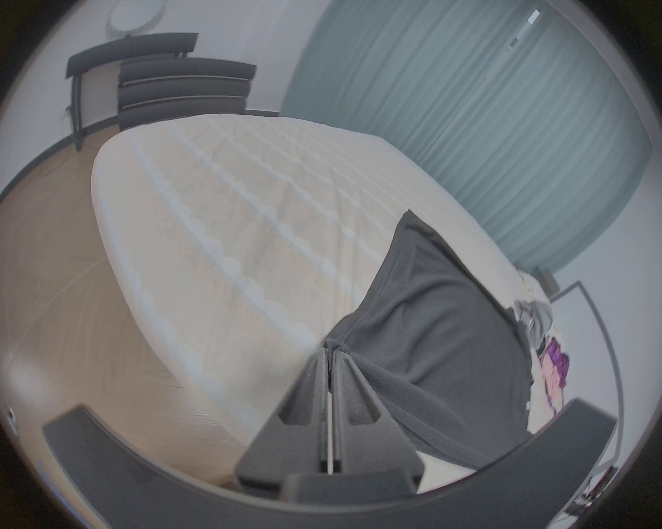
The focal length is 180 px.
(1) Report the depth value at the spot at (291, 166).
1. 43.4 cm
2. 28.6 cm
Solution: 2
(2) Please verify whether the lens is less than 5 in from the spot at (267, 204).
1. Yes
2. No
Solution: 2
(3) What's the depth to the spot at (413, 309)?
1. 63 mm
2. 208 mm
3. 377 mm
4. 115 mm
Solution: 2
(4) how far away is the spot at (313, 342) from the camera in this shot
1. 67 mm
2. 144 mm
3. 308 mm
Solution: 2
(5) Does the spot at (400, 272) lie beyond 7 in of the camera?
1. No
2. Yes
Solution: 2
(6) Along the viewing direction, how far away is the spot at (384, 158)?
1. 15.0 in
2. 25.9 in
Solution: 2
